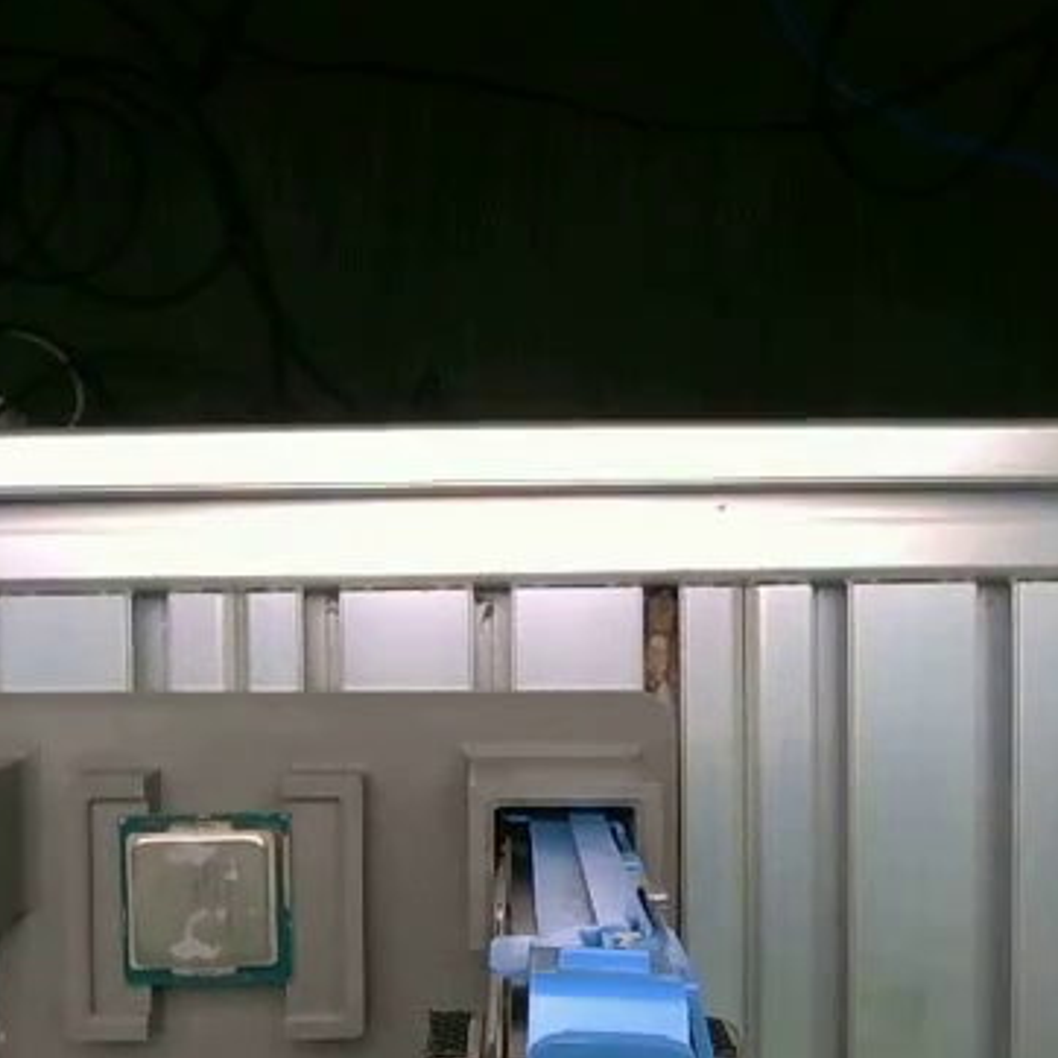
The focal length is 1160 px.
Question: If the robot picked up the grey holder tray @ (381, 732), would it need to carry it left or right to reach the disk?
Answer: Right

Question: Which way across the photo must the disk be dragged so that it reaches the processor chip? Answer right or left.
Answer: Left

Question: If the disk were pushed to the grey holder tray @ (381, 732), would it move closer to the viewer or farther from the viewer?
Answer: Farther

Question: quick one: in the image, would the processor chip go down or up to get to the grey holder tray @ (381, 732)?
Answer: Up

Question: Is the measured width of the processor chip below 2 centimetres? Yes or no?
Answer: No

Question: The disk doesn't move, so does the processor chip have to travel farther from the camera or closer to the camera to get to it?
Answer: Closer

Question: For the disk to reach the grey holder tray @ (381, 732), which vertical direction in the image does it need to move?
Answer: Up

